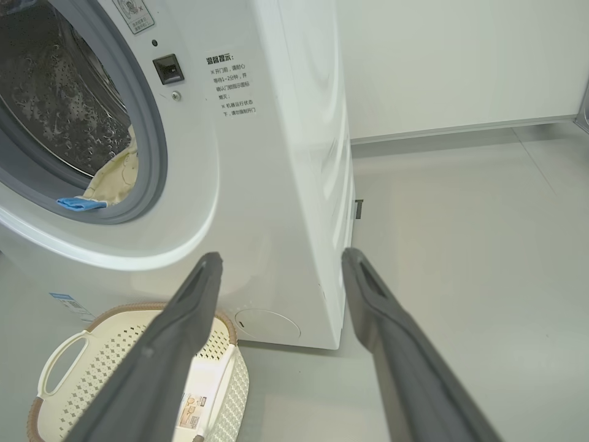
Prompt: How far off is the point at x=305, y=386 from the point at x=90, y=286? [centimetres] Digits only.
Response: 40.6

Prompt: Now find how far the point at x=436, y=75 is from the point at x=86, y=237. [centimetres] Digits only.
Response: 78.3

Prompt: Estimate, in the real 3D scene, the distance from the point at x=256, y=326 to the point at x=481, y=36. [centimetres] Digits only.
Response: 74.6

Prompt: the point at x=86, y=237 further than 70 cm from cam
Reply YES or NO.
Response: NO

